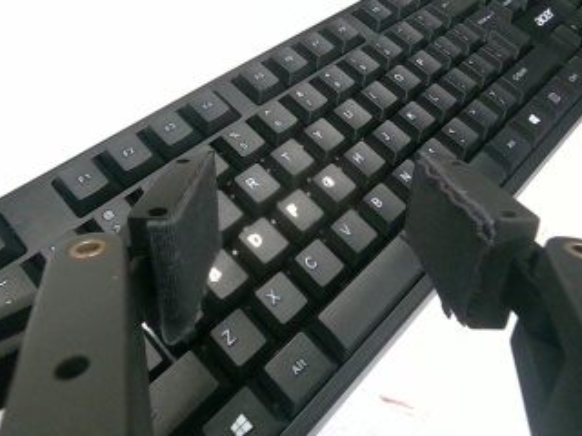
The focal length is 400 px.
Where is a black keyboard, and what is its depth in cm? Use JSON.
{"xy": [462, 79], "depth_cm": 19.5}
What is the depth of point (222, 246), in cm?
13.9
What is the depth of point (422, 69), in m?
0.19
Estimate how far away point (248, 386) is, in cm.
11.9
